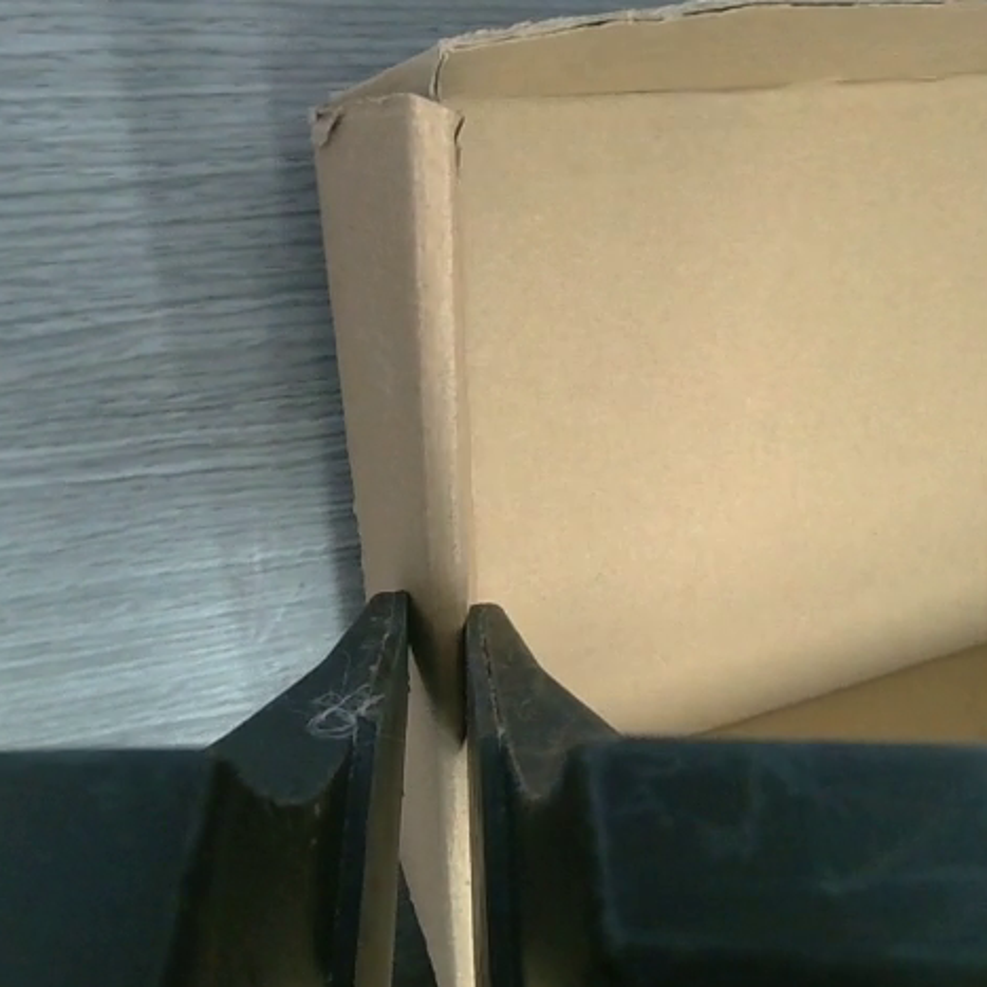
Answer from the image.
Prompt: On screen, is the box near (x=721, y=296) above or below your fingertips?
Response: above

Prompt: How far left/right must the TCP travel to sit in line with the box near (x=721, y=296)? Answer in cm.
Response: right 7.0 centimetres

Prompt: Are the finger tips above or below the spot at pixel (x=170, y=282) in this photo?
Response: below

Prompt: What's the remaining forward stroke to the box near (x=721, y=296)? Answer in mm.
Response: around 84 millimetres

